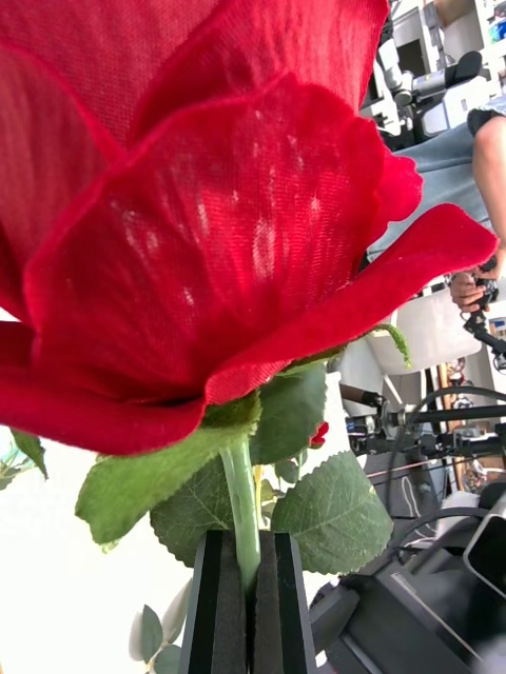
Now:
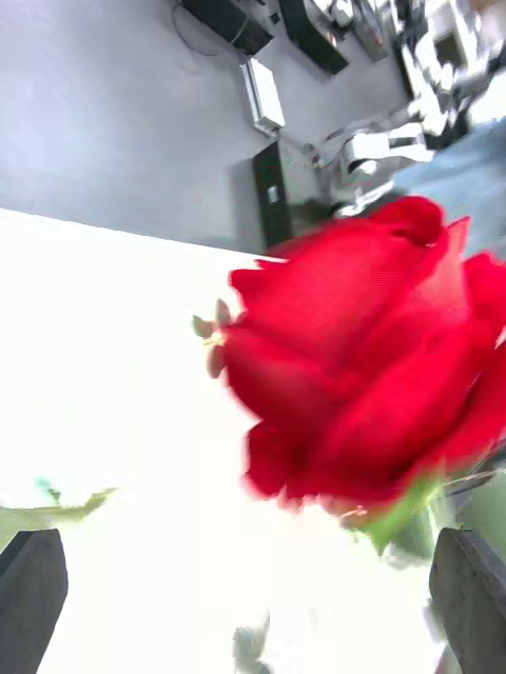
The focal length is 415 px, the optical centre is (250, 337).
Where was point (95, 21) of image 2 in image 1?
out of view
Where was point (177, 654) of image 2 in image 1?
[71, 644]
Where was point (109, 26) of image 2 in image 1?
out of view
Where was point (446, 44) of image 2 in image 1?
[411, 52]
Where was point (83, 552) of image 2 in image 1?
out of view
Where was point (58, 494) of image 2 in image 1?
out of view
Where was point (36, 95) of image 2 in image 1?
out of view
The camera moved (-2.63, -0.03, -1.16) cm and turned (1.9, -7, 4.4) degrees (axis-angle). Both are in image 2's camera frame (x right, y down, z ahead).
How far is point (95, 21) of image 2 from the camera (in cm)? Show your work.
Same point in image 1: out of view, so can't triangulate
Depth by eye ≈ 165.0 cm
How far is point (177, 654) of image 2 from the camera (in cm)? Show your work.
Same point in image 1: (71, 644)
Lens distortion: too large to triangulate
Depth by eye ≈ 41.3 cm
